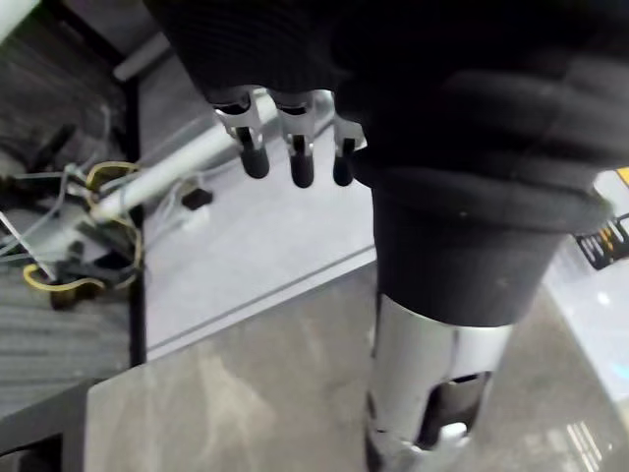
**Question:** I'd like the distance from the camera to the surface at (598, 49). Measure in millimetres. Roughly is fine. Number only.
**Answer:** 36

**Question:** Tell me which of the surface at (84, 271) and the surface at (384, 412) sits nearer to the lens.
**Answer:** surface at (384, 412)

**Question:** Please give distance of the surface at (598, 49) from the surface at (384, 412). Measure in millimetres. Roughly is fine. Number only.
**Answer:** 71

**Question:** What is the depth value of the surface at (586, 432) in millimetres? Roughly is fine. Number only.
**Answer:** 66

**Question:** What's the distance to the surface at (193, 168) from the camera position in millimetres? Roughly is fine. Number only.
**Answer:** 756

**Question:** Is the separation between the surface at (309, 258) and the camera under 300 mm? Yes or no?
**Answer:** No

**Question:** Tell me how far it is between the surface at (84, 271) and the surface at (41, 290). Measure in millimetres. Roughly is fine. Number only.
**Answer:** 84

